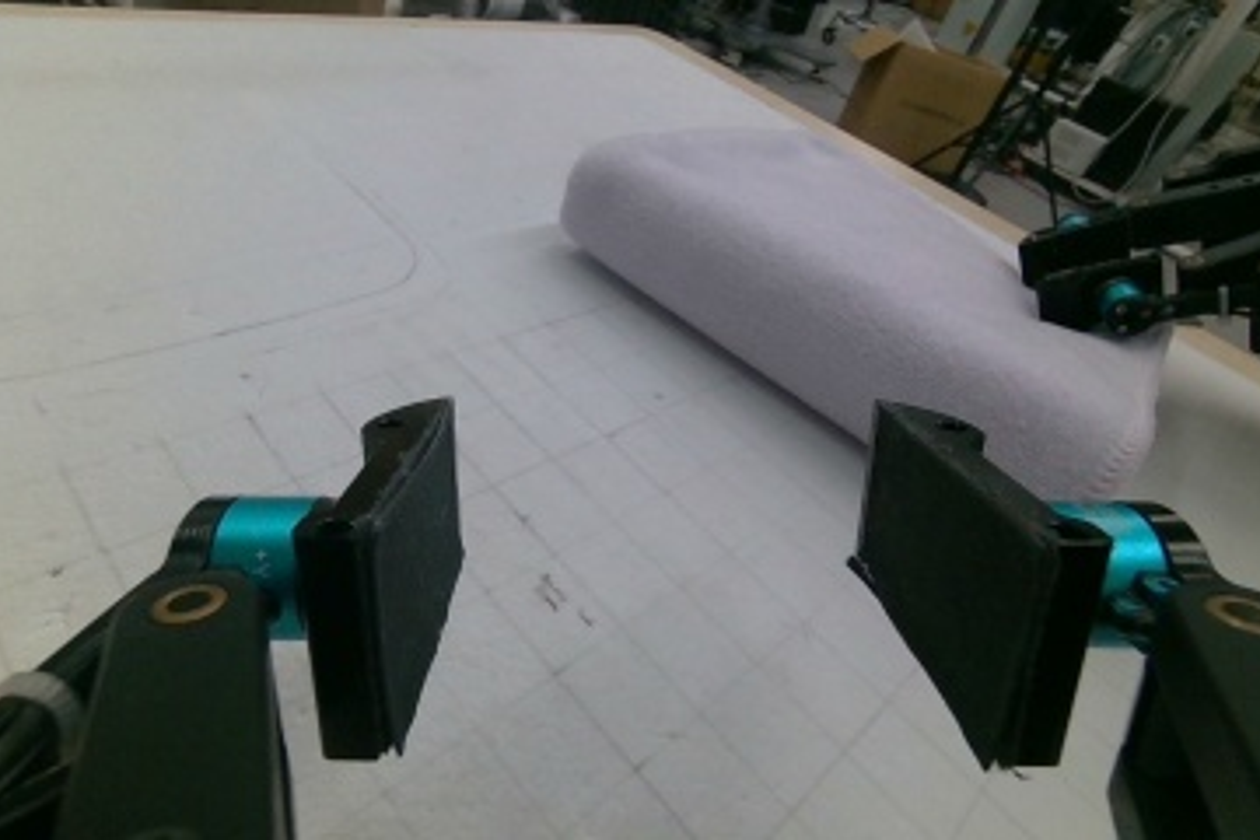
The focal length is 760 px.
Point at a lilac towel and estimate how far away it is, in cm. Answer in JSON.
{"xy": [782, 243], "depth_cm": 23.2}
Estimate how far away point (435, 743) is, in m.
0.137
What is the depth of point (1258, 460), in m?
0.306
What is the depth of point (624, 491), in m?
0.197
